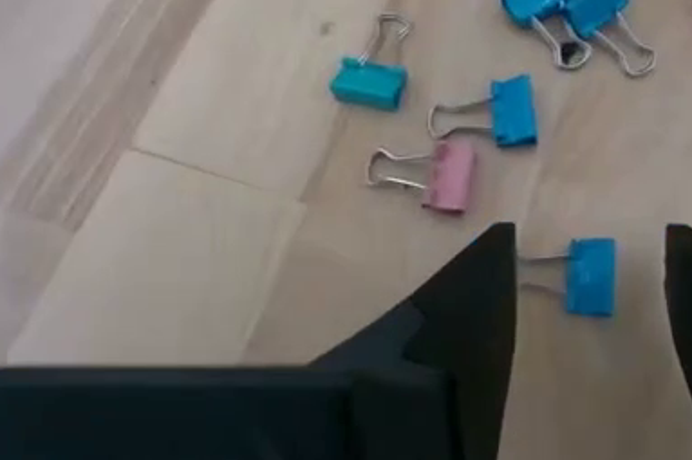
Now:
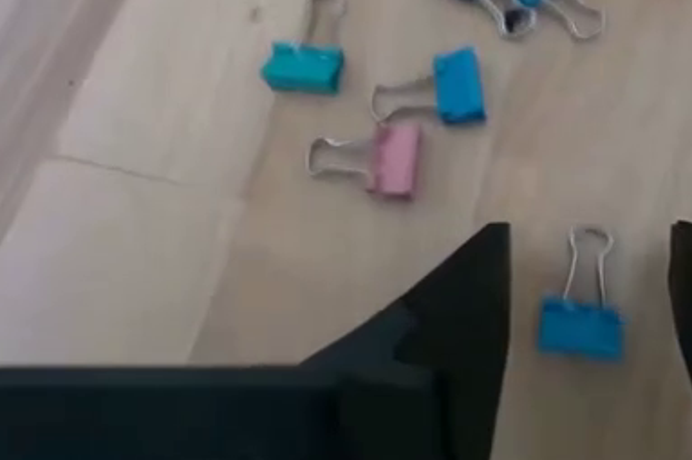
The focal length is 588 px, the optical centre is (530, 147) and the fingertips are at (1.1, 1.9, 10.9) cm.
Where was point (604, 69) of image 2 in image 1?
[652, 104]
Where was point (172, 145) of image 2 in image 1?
[242, 147]
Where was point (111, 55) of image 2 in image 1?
[191, 58]
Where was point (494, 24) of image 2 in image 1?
[550, 54]
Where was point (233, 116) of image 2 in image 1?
[300, 123]
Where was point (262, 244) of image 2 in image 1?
[321, 247]
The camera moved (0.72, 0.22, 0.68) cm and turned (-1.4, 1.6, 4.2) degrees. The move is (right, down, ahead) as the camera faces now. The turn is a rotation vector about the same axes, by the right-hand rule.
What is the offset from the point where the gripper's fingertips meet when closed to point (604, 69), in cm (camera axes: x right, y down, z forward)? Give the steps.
Match in image 1: (652, 104)
Lens distortion: small
With the camera's turn undone = (652, 104) rotated by (1.4, -1.6, -4.2) degrees = (631, 82)
Parallax in x = 631 - 604 = 27 px
Pixels from centre = 631 - 530 = 101 px
Depth = (focal length * move right - pixels from centre * move ahead) / parallax = (588 * 0.72 - 101 * 0.68) / 27 = (423.36 - 68.68) / 27 = 354.68 / 27 = 13.1 cm
Right of the camera = (x - centre x) * depth / focal length = (604 - 530) * 13.1 / 588 = 1.6 cm
Down from the camera = (y - centre y) * depth / focal length = (69 - 147) * 13.1 / 588 = -1.7 cm
From the fingertips = (right, down, depth) - fingertips = (1.6, -1.7, 13.1) - (1.1, 1.9, 10.9) = (0.5, -3.6, 2.2) cm
Would the fingertips close on that exact spot? no
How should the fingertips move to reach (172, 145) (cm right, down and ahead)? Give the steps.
Match in image 1: (242, 147)
Lens distortion: small
With the camera's turn undone = (242, 147) rotated by (1.4, -1.6, -4.2) degrees = (222, 155)
Parallax in x = 222 - 172 = 50 px
Pixels from centre = 222 - 530 = -308 px
Depth = (focal length * move right - pixels from centre * move ahead) / parallax = (588 * 0.72 - (-308) * 0.68) / 50 = (423.36 - (-209.44)) / 50 = 632.8 / 50 = 12.7 cm
Right of the camera = (x - centre x) * depth / focal length = (172 - 530) * 12.7 / 588 = -7.7 cm
Down from the camera = (y - centre y) * depth / focal length = (145 - 147) * 12.7 / 588 = 0.0 cm
From the fingertips = (right, down, depth) - fingertips = (-7.7, 0.0, 12.7) - (1.1, 1.9, 10.9) = (-8.8, -1.9, 1.8) cm
Would the fingertips close on that exact spot? no
